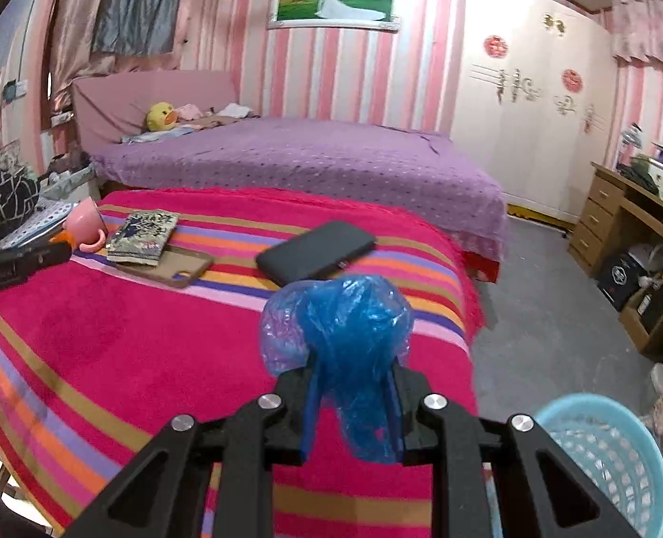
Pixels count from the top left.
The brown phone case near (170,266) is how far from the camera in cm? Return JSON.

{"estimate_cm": 34.2}

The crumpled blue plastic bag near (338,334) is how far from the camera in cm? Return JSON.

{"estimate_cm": 9.6}

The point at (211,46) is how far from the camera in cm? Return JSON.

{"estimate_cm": 212.6}

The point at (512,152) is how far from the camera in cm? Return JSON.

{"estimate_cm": 191.4}

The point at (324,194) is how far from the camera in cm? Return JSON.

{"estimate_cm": 103.7}

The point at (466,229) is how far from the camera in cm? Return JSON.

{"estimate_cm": 96.8}

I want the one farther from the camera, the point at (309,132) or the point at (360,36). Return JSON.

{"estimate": "point at (360,36)"}

